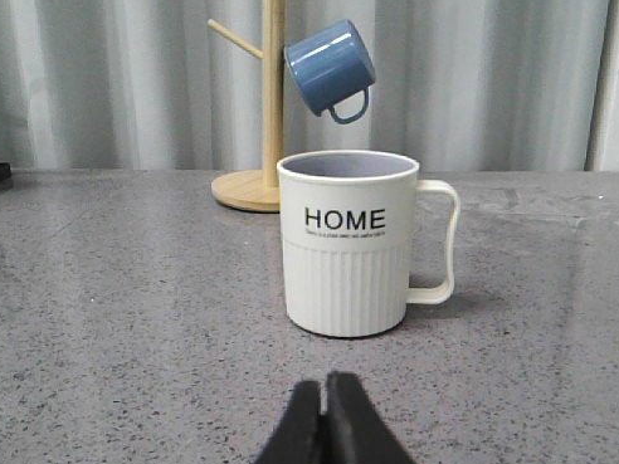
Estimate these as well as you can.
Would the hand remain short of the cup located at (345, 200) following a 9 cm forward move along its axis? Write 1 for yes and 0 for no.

1

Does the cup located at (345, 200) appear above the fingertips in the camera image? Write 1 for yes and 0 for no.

1

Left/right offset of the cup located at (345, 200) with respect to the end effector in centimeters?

right 0.8 cm

